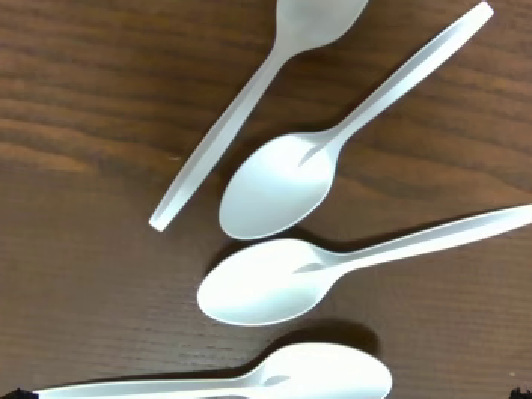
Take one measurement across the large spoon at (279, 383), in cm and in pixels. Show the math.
Real size ≈ 13.8 cm
Edges: (94, 383), (391, 383)
Size in pixels = 391 − 94 = 297 px
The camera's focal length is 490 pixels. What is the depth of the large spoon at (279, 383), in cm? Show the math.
Depth = focal length × real size / size in pixels = 490 × 13.8 / 297 = 22.8 cm
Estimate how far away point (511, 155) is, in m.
0.237
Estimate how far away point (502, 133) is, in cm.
23.7
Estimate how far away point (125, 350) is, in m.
0.231
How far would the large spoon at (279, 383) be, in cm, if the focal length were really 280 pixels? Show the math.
Depth = focal length × real size / size in pixels = 280 × 13.8 / 297 = 13.0 cm
